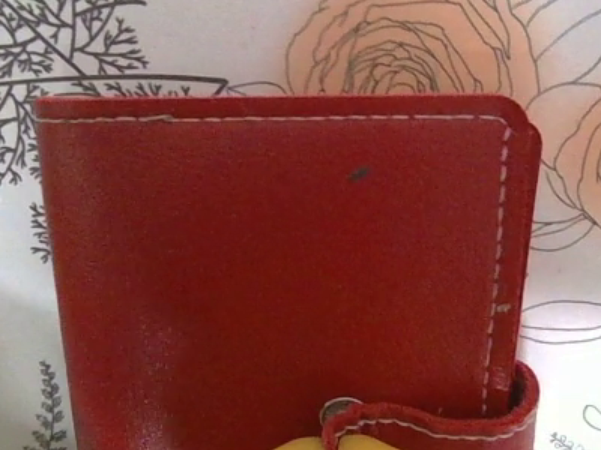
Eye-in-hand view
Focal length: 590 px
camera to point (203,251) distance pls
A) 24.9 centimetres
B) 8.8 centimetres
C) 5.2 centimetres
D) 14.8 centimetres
B)

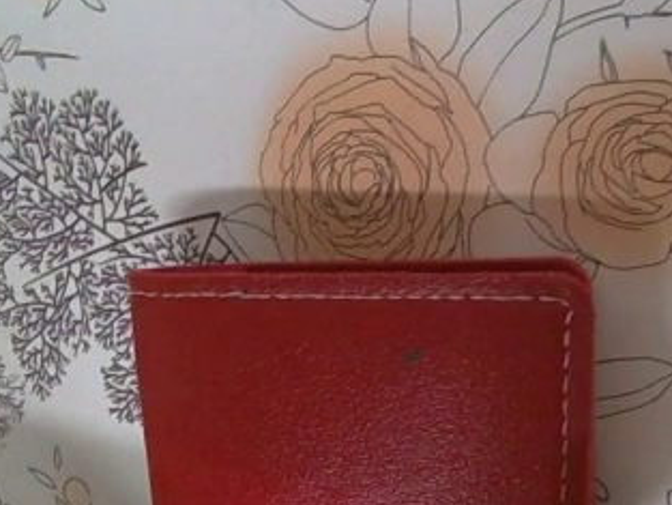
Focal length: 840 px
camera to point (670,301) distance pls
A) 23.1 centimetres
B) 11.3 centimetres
B)

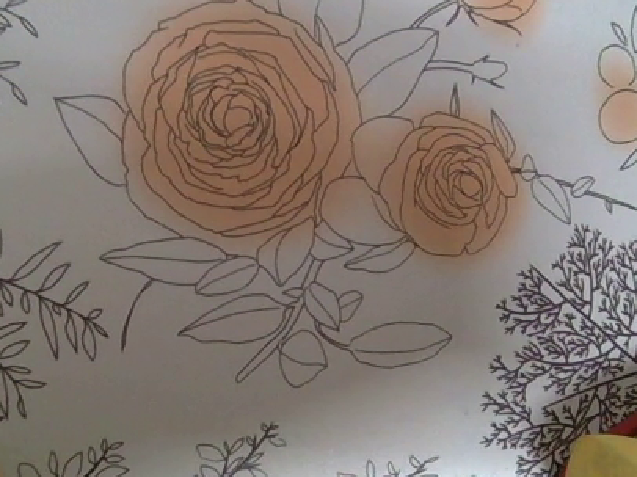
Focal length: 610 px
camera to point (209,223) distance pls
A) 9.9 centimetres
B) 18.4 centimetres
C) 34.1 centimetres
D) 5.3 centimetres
A)

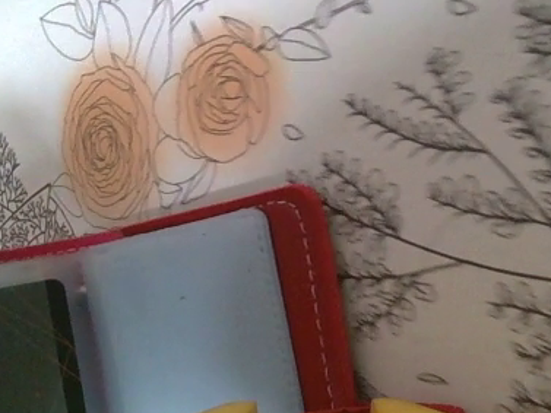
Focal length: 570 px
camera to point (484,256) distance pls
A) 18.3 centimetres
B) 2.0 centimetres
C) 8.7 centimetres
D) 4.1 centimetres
C)

